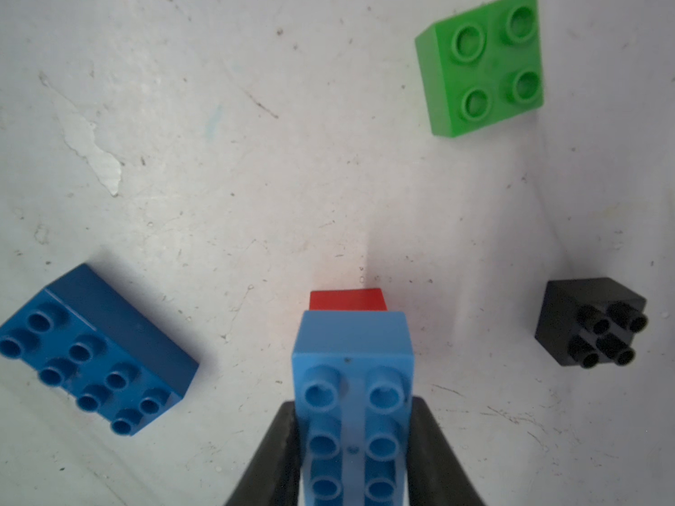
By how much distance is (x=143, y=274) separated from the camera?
131 millimetres

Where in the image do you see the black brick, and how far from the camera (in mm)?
(591, 320), 123 mm

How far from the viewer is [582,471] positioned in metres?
0.20

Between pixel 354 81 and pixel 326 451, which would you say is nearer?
pixel 326 451

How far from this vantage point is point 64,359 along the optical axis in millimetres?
122

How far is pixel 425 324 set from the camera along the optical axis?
147 mm

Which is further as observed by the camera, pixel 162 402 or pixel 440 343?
pixel 440 343

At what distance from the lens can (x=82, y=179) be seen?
0.380 feet

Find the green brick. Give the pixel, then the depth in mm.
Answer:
(484, 63), 90 mm

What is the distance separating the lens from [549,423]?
177mm

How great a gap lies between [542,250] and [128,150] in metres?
0.17

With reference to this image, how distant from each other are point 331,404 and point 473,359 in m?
0.11

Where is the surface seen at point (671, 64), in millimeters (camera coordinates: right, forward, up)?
(127, 109, 67)

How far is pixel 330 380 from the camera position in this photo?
71 mm

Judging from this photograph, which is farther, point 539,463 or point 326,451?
point 539,463

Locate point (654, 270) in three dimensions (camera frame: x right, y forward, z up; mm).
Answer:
(154, 142, -8)

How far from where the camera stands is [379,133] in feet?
0.37

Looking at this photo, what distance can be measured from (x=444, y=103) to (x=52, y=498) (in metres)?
0.27
